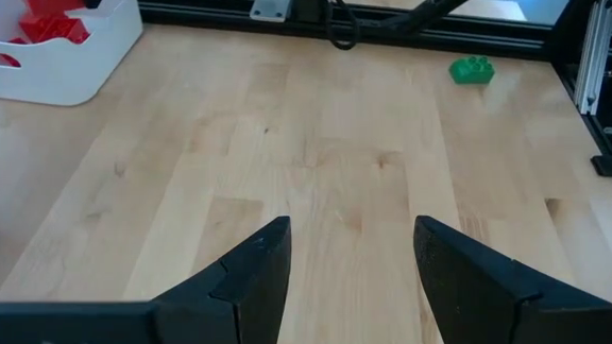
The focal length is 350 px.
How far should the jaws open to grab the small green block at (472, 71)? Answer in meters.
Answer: approximately 0.035 m
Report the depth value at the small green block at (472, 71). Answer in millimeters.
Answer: approximately 438 mm
